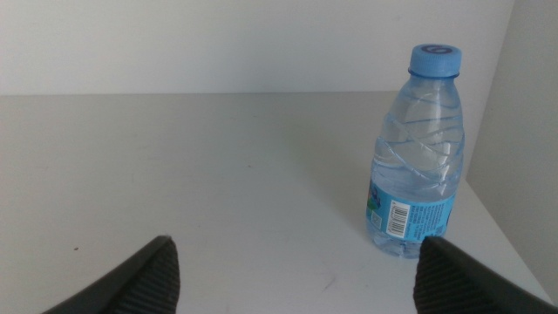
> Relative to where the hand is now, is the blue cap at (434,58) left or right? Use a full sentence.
Relative to my fingers, the blue cap at (434,58) is on my right.
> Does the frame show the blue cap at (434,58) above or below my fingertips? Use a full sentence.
The blue cap at (434,58) appears above the fingertips in the frame.
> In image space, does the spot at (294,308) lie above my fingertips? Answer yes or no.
No.
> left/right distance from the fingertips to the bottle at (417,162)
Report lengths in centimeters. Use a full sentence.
The left/right gap between the gripper fingers and the bottle at (417,162) measures 8.9 cm right.
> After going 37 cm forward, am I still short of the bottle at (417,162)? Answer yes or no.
No
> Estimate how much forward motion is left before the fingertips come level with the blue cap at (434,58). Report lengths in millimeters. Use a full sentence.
The forward offset of the blue cap at (434,58) from the gripper's fingertips along the gripper's axis is 151 mm.
